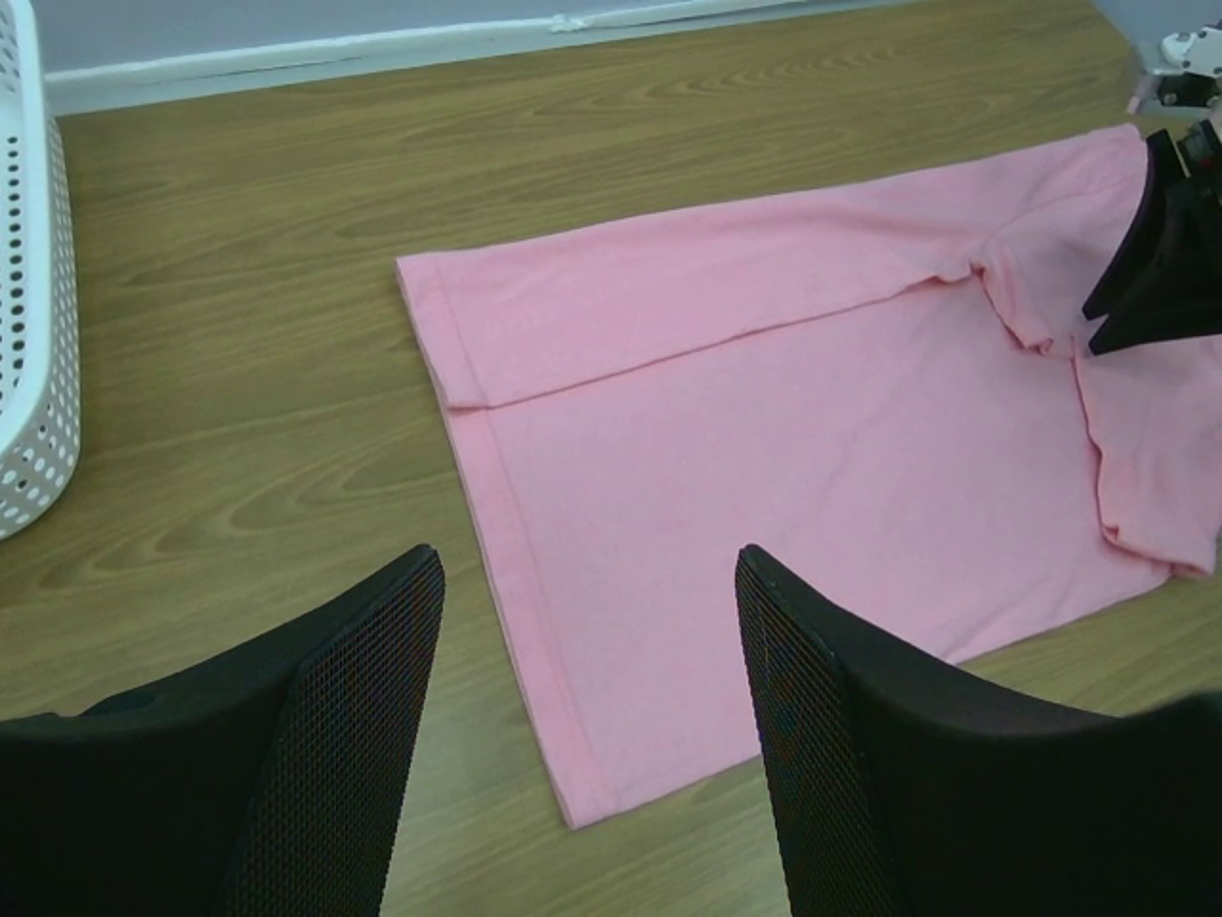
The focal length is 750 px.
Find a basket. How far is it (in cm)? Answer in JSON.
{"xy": [41, 381], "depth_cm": 30.3}
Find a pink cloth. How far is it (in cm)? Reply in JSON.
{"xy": [837, 377], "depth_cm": 47.5}
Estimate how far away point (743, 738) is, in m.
0.370
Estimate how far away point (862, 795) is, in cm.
7.6
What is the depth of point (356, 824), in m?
0.102
